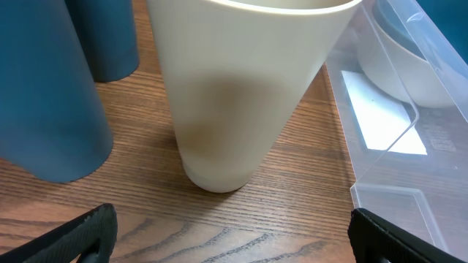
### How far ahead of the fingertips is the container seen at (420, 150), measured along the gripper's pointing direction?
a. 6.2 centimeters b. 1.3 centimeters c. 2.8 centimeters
a.

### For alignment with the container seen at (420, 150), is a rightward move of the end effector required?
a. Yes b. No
a.

